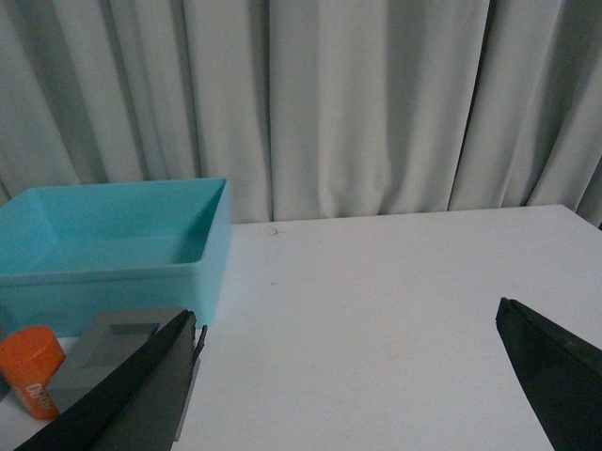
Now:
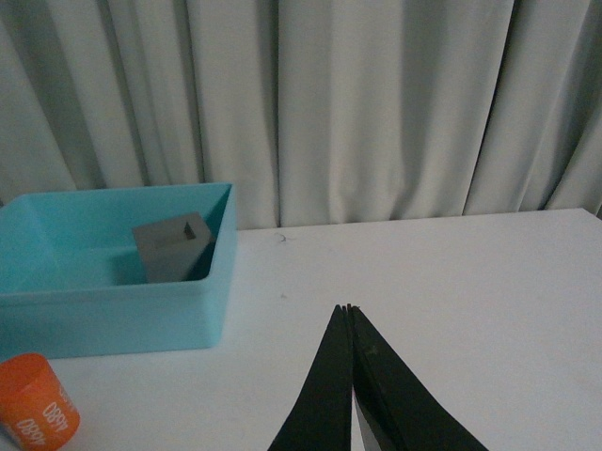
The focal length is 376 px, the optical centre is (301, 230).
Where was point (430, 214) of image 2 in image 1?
[416, 209]
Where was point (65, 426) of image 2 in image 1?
hidden
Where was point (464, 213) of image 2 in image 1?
[448, 209]
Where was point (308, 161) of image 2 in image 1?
[299, 158]
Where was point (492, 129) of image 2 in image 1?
[472, 128]
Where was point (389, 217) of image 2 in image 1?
[377, 212]
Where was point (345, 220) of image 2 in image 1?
[335, 215]
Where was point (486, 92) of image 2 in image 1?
[465, 94]
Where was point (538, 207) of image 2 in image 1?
[520, 203]
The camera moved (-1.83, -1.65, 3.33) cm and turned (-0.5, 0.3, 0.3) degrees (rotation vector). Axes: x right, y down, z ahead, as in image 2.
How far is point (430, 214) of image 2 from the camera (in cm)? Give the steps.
In image 1: (416, 209)
Lens distortion: small
With the camera's turn undone = (416, 209) rotated by (0.5, -0.3, -0.3) degrees = (414, 205)
Disparity in x = 414 - 430 = -16 px
Pixels from centre = 414 - 301 = 113 px
Depth = (focal length * move right - pixels from centre * move ahead) / disparity = (376 * (-1.83) - 113 * 3.33) / (-16) = (-688.08 - 376.29) / (-16) = -1064.37 / (-16) = 66.5 cm
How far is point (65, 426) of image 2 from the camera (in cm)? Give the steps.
In image 1: hidden, so can't triangulate
Depth ≈ 33.2 cm
